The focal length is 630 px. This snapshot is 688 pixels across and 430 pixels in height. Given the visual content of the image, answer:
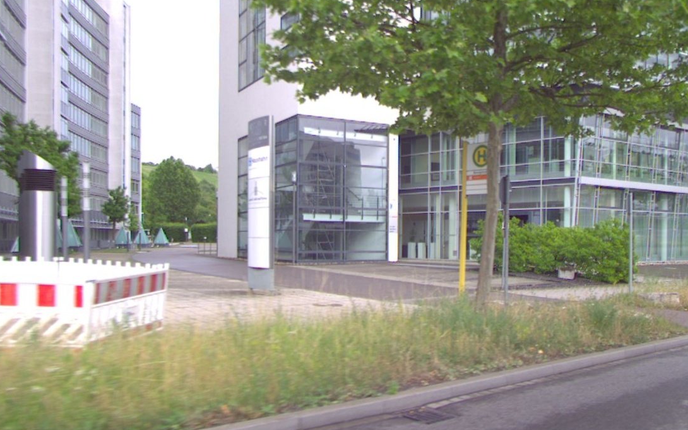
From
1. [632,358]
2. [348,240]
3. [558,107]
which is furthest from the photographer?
[348,240]

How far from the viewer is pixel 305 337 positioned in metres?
7.37

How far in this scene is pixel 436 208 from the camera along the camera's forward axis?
38274 millimetres

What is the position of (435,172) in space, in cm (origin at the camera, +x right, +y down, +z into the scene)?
(602, -265, 4133)

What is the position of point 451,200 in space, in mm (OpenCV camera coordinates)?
(6585, -843, 38296)

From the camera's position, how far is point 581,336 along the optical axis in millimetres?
9195

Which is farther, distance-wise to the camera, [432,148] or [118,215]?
[118,215]

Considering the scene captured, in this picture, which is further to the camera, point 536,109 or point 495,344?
point 536,109

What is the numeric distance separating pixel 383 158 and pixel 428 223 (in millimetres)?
4788

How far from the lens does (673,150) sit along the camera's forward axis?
37203mm

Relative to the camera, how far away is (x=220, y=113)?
44765 mm

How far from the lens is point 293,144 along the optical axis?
3578 cm

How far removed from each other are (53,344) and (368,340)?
338 centimetres

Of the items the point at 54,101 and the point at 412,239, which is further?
the point at 54,101

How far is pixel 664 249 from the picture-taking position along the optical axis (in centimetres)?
3733

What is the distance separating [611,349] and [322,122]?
101ft

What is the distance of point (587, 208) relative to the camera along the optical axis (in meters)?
36.8

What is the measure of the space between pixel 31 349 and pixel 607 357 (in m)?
7.29

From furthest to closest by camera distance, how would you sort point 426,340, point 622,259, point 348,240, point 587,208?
point 348,240 → point 587,208 → point 622,259 → point 426,340

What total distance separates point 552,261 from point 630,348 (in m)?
17.1

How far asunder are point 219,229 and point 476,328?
124 feet

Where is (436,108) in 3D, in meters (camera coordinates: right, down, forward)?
(1.26, -1.38, 8.63)

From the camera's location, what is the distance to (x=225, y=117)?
144 feet
